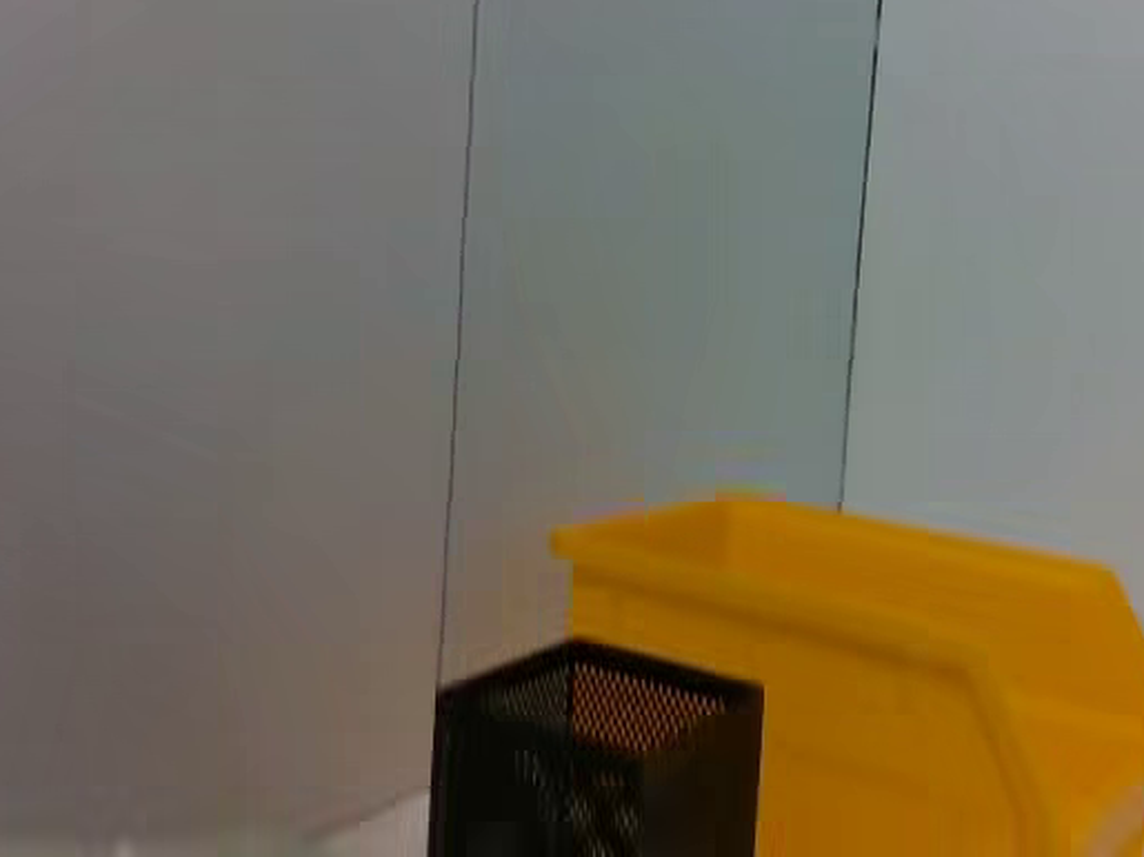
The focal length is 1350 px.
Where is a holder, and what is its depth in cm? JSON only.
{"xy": [594, 758], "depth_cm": 35.8}
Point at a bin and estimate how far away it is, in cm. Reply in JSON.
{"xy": [889, 682], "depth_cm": 45.9}
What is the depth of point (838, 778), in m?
0.47
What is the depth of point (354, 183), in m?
0.50
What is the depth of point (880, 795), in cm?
46.5
